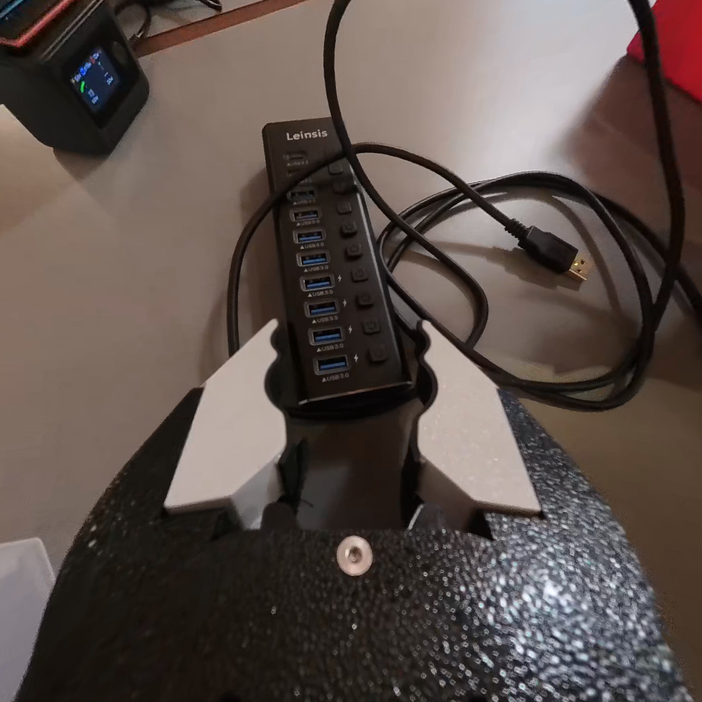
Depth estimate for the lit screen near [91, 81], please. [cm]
16.8 centimeters

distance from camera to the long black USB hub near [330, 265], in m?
0.143 meters

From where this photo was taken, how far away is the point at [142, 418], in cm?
13.9 centimeters

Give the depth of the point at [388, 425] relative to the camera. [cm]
14.2 centimeters

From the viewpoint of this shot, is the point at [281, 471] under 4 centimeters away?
no

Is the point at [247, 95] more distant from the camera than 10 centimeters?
yes

